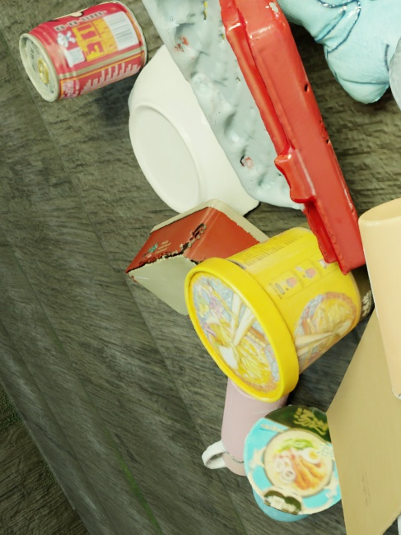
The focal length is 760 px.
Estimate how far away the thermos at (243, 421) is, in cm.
83.2
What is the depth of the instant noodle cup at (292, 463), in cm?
78.9
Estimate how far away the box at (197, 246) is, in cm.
71.1
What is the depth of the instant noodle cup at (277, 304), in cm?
59.3
